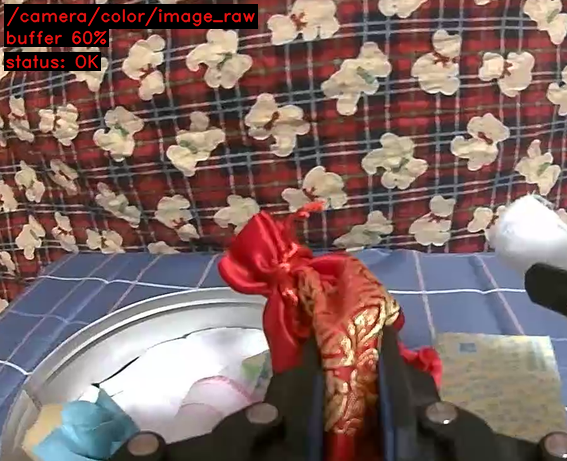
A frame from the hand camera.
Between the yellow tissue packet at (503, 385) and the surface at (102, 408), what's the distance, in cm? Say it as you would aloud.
twenty-four centimetres
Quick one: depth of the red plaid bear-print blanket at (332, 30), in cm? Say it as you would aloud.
thirty-seven centimetres
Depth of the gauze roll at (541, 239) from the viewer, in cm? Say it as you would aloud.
fifteen centimetres
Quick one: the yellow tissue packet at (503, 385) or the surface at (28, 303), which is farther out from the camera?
the surface at (28, 303)
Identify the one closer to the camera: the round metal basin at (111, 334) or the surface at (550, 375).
the surface at (550, 375)
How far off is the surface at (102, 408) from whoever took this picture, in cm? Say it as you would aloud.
eighteen centimetres
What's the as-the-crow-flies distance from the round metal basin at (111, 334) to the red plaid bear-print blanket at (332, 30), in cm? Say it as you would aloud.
thirty-seven centimetres
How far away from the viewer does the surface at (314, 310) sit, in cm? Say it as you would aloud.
eleven centimetres
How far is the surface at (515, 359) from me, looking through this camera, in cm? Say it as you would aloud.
twenty-two centimetres
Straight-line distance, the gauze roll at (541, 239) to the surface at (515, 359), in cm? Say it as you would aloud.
eleven centimetres
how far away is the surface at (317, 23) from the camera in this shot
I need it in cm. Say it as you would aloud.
thirty-seven centimetres
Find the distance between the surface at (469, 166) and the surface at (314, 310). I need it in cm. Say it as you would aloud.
forty centimetres
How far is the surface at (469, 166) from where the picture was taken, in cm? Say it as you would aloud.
forty-three centimetres
